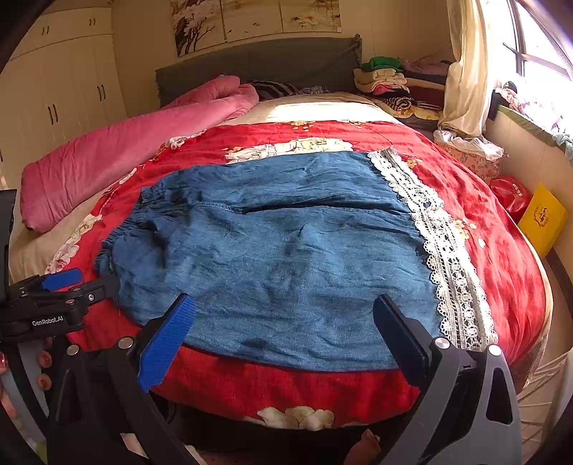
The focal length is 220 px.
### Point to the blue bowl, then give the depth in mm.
not in frame

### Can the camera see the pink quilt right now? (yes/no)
yes

